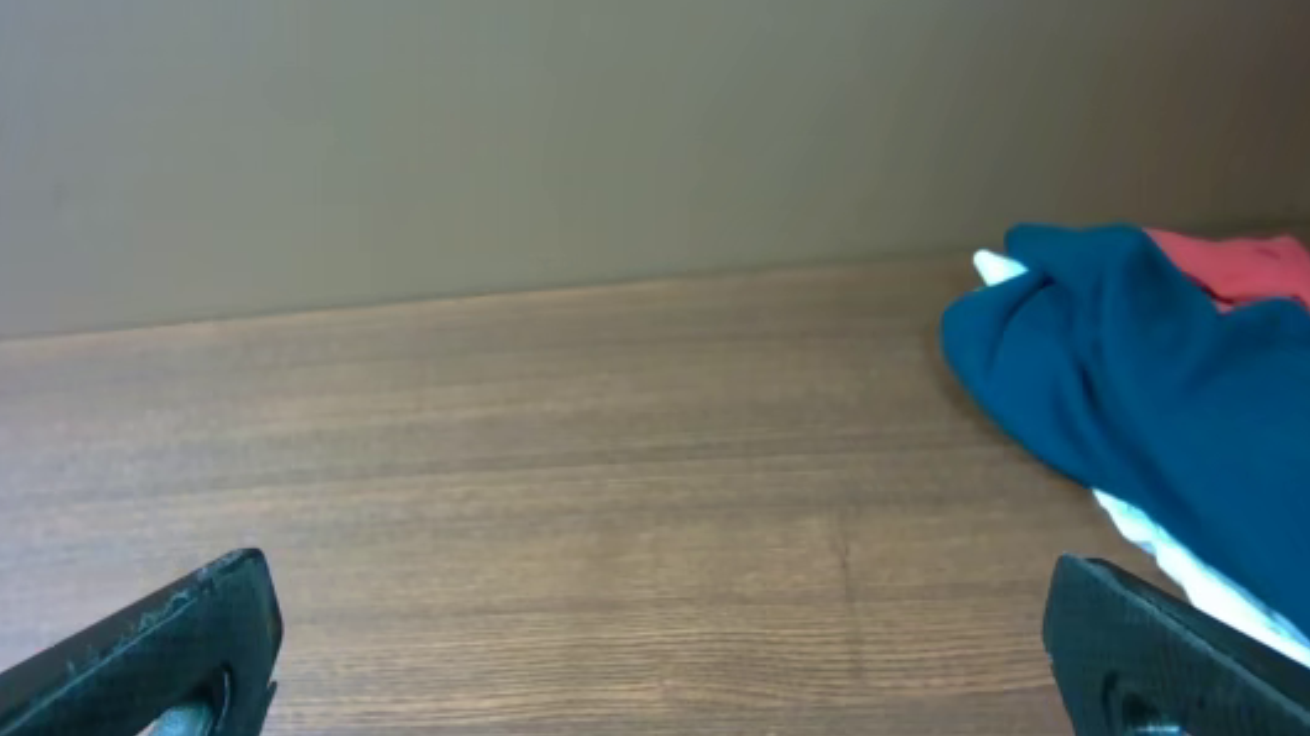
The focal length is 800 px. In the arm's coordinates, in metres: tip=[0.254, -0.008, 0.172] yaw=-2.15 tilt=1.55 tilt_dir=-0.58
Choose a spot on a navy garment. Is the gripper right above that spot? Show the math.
Navy garment: at (1288, 445)
Where the gripper would land: below the image
Error right in the image: about 0.232 m
Error up in the image: about 0.193 m
Image right, in the arm's axes = (cos(yaw), sin(yaw)) = (cos(-2.15), sin(-2.15)) = (-0.547, -0.837)
Image up, in the arm's axes = (-sin(yaw), cos(yaw)) = (0.837, -0.547)
Move = error right * image right + error up * image up = 0.232 * (-0.547, -0.837) + 0.193 * (0.837, -0.547) = (0.035, -0.300) m
Goal = tip + move = (0.254, -0.008) + (0.035, -0.300) = (0.289, -0.308) m
Length of the move = sqrt(0.035^2 + (-0.300)^2) = 0.302 m
Lined up (within 0.02 m)? 0.302 >= 0.02, so no
